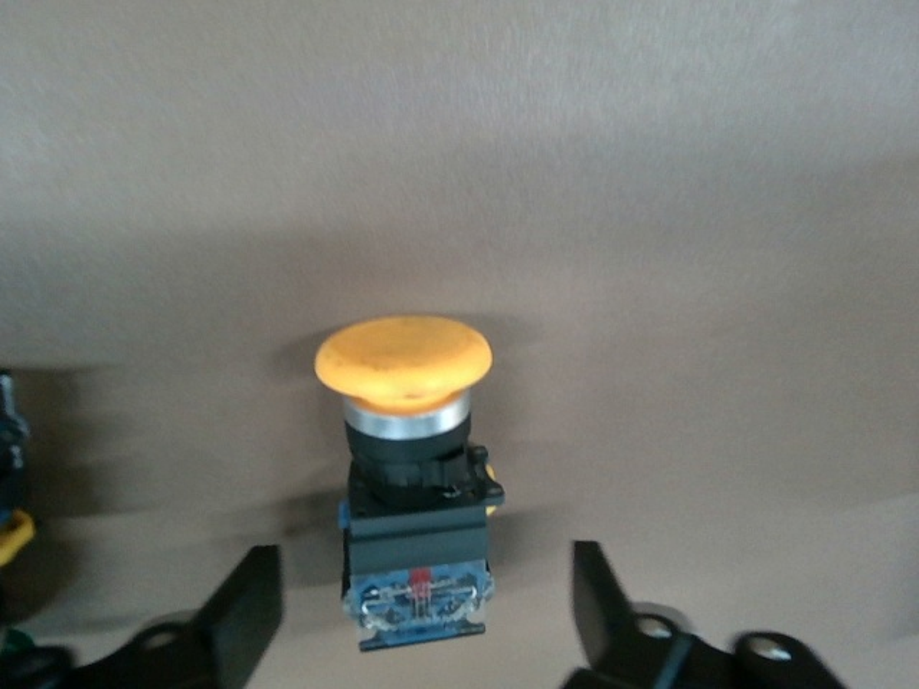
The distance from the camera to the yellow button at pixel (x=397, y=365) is 115 millimetres.
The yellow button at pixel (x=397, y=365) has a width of 38 millimetres.
